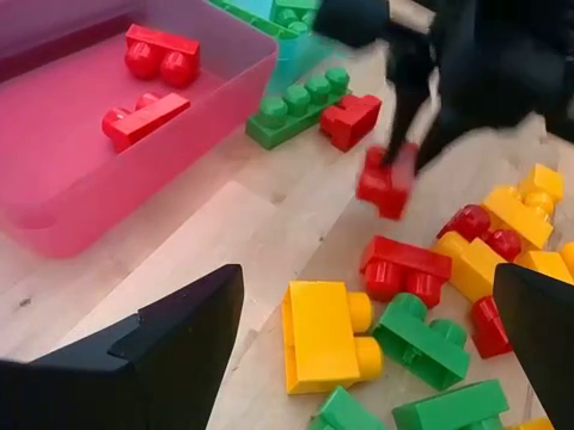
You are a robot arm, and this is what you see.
If you tore the picture into two strips with a vertical tear separating the yellow block at pixel [333, 358] from the small green block at pixel [420, 345], which strip would the yellow block at pixel [333, 358] be on, the right or left strip?

left

With y measured upward from the image's bottom edge, which of the yellow block at pixel [333, 358] or the long green block at pixel [287, 114] comes first when sorting by y descending?

the long green block

If you cut the picture in two and binned the half with the red block at pixel [402, 268], which half, left or right, did you bin?

right

If the camera photo were rotated 360 degrees, which side of the small green block at pixel [420, 345] would the long green block at pixel [287, 114] appear on: right or left?

left

If a point cloud filter discards everything nearer than a cutoff distance, which of the long green block at pixel [287, 114] or the small green block at pixel [420, 345] could survive while the other is cut?

the long green block

If the red block at pixel [402, 268] is struck on the side facing away from the long green block at pixel [287, 114], which way does it get knocked from the camera's view, right or left?

left

